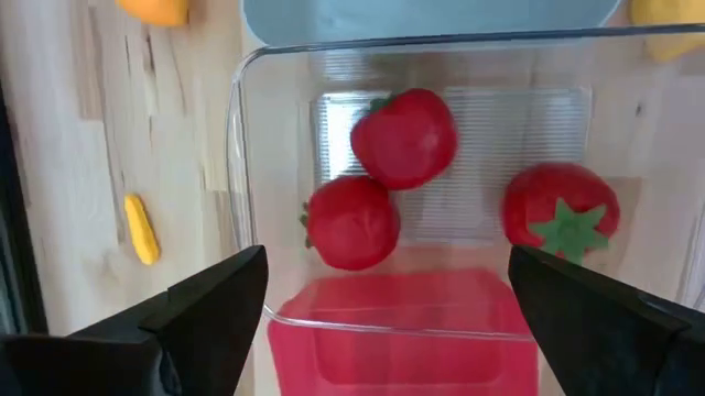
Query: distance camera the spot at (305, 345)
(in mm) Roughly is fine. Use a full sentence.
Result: Seen from the camera, the spot at (305, 345) lies at a depth of 317 millimetres.
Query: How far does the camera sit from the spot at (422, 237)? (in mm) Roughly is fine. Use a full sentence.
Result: In this image, the depth of the spot at (422, 237) is roughly 293 millimetres.
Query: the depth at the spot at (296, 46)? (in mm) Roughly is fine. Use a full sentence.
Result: In camera coordinates, the spot at (296, 46) has a depth of 176 millimetres.
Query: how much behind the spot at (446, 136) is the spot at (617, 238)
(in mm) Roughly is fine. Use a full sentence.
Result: Behind the spot at (446, 136), at a greater camera distance, sits the spot at (617, 238), by 56 millimetres.
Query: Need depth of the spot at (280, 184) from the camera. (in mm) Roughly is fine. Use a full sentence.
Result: The camera sees the spot at (280, 184) at a depth of 300 millimetres.
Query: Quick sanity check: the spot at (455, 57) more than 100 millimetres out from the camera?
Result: yes
